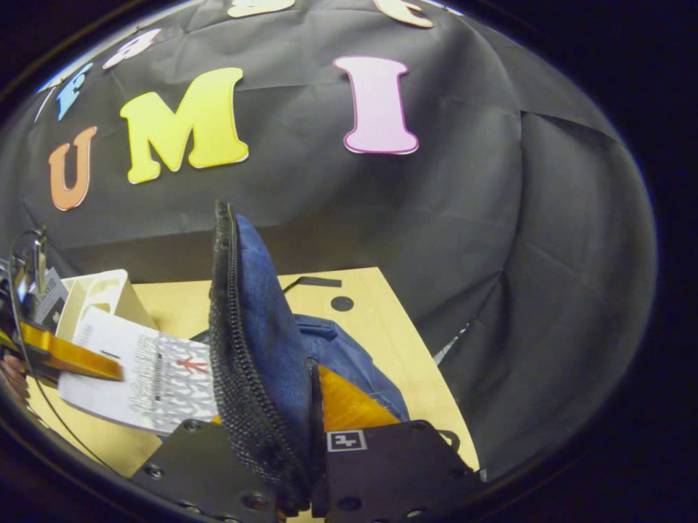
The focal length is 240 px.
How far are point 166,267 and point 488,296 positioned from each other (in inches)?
44.19

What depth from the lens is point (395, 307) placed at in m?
0.603

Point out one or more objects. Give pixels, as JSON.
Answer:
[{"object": "bookshelf", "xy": [97, 295]}]

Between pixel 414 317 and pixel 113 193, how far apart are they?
111.7 cm

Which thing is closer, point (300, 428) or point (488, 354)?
point (300, 428)

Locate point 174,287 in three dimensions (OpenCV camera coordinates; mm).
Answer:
(-530, 79, 588)

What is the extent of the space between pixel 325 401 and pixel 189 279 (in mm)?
708

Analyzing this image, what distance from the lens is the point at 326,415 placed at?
0.082 m

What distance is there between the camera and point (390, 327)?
1.753ft

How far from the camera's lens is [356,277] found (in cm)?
72.0

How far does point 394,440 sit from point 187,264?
0.723m

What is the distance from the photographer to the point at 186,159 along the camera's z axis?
0.446 metres

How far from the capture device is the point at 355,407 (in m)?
0.090

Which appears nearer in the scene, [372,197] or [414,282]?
[372,197]

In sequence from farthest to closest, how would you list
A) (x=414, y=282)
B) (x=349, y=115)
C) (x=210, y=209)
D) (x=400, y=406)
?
(x=414, y=282), (x=210, y=209), (x=349, y=115), (x=400, y=406)

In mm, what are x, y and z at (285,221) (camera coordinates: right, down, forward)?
(-157, -119, 586)

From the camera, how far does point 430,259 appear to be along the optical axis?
708 millimetres

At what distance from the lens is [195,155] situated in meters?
0.445
